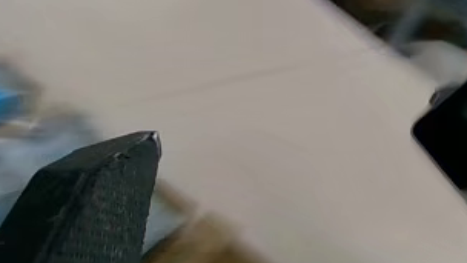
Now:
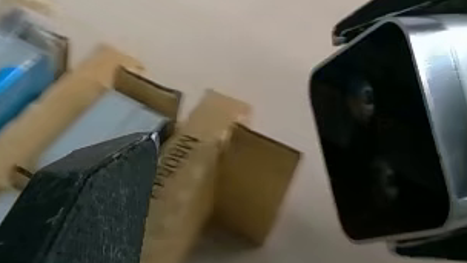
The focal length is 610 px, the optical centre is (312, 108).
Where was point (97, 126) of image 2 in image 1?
hidden
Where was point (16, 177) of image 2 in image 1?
hidden
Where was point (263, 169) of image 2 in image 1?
out of view
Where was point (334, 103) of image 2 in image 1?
moved
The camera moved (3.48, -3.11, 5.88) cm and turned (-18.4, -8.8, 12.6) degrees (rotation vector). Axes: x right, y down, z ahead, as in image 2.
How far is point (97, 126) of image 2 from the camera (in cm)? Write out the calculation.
Match in image 1: hidden, so can't triangulate
Estimated depth: about 18.7 cm
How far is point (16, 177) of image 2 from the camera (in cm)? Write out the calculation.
Match in image 1: hidden, so can't triangulate
Estimated depth: about 17.4 cm
